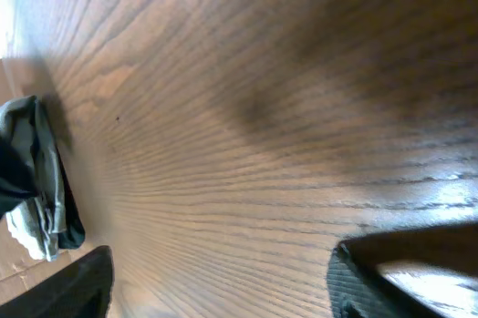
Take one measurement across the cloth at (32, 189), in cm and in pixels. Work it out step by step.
Physical size ≈ 26.8 cm
Edge pixels: (14, 99), (47, 259)
Apparent size = √((47 − 14)² + (259 − 99)²) = 163 px
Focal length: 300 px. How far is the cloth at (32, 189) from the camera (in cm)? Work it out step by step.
Distance = focal length × physical size / apparent size = 300 × 26.8 / 163 = 49.3 cm
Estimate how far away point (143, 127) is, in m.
0.183
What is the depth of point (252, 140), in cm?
11.0
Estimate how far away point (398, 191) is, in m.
0.073
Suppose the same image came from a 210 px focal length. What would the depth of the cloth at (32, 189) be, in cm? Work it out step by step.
Distance = focal length × physical size / apparent size = 210 × 26.8 / 163 = 34.5 cm
